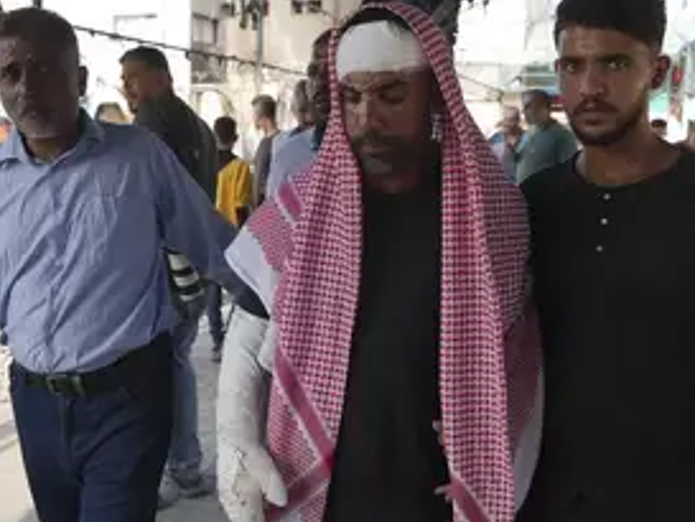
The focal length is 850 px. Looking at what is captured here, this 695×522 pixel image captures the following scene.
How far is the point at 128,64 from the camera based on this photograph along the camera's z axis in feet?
13.5

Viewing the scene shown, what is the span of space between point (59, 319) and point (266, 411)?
0.77 m

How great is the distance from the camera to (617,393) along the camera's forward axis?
66.0 inches

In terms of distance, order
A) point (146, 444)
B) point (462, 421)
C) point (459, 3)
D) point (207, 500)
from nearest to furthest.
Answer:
1. point (462, 421)
2. point (146, 444)
3. point (207, 500)
4. point (459, 3)

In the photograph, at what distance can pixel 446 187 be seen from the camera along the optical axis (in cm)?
169

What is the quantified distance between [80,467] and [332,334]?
1.00m

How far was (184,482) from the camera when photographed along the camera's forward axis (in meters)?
4.21

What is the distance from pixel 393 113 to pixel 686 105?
1579 cm

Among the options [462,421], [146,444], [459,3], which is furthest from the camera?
[459,3]

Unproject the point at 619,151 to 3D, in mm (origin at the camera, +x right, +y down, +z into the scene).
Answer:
(548, -220, 1691)

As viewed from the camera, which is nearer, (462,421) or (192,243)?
(462,421)

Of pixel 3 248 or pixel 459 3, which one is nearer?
pixel 3 248

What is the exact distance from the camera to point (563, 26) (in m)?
1.68

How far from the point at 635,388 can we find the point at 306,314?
0.67 meters

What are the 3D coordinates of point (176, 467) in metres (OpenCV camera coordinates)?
(-0.83, 1.00, 4.19)

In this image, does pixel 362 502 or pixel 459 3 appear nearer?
pixel 362 502

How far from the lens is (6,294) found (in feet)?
7.88

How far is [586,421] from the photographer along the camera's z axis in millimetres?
1702

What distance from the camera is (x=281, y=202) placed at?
1863 millimetres

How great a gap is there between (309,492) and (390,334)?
0.37 meters

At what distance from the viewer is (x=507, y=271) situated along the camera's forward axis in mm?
1683

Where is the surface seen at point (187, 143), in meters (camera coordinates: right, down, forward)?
(-0.78, -0.57, 4.17)

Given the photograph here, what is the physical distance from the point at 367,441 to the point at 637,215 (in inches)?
27.7
